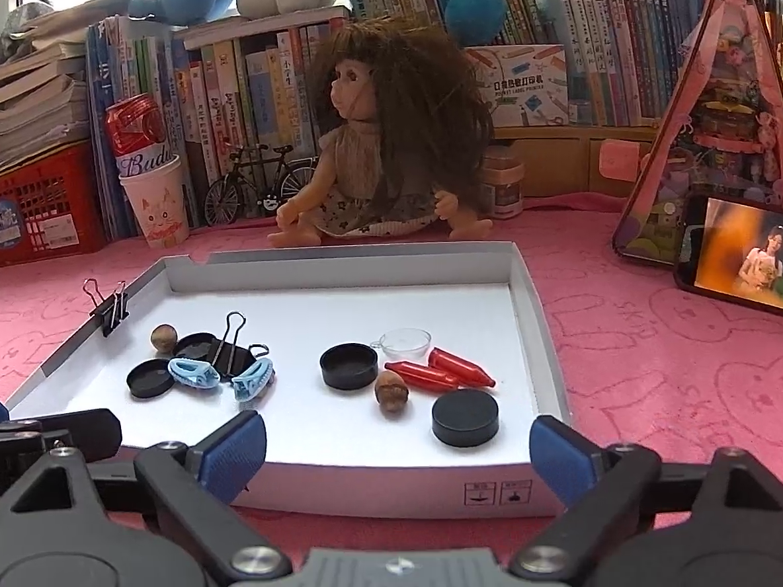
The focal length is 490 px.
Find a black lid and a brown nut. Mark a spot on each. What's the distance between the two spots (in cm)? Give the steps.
Black lid: at (465, 417), depth ≈ 23.2 cm
Brown nut: at (391, 391), depth ≈ 25.2 cm
Offset across the image ≈ 3.7 cm
Depth offset = 25.2 - 23.2 = 2.0 cm
Distance = √(offset across the image² + depth offset²) = √(3.7² + 2.0²) = 4.2 cm
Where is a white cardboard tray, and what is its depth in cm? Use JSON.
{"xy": [336, 480], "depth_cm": 18.1}
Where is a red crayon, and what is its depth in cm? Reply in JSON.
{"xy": [468, 373], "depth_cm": 26.5}
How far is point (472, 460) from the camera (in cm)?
22.1
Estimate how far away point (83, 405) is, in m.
0.261
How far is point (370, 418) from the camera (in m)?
0.253
